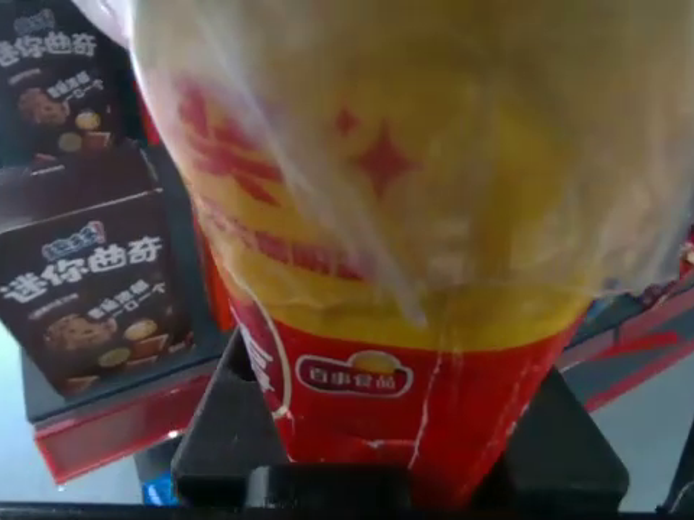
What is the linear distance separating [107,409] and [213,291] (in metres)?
0.101

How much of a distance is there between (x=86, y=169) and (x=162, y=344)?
129 mm

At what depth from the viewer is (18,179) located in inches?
8.60

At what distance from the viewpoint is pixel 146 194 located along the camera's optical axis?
0.222 meters

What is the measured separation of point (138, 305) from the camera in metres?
0.269

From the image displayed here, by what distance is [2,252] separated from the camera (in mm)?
202

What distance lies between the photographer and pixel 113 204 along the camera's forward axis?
21.6 centimetres

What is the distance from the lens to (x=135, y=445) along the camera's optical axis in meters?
0.314

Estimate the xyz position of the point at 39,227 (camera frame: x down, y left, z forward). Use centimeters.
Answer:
(-1.4, 13.4, 20.4)

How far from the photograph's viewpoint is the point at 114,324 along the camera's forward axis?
0.270 m

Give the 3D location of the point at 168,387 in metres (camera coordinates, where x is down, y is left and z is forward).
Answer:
(0.086, 0.119, 0.314)

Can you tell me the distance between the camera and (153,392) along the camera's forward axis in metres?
0.310

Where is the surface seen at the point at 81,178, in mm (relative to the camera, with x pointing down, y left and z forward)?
(-39, 126, 223)

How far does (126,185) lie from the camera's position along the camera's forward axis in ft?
0.731

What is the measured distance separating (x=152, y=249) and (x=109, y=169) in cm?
4.5
